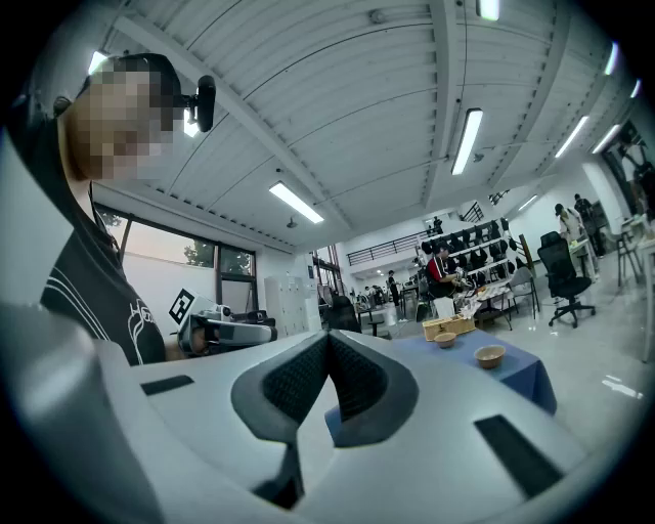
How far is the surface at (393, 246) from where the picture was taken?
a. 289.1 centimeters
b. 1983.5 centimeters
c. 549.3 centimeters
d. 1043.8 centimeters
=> c
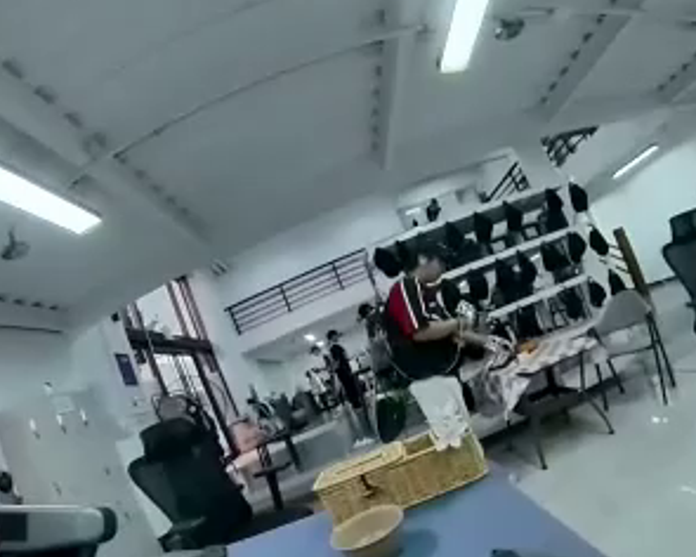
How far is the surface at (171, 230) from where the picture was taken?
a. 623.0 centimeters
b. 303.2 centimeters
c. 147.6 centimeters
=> b
